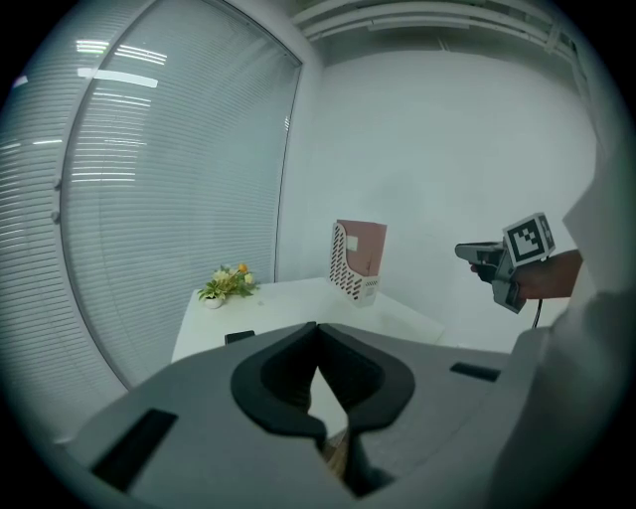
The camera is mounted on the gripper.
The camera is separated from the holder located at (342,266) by 67.3 cm.
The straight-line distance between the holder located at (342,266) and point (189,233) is 72.7 cm.
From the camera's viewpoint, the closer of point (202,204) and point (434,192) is point (202,204).
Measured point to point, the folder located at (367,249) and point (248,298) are 48.8 cm apart.
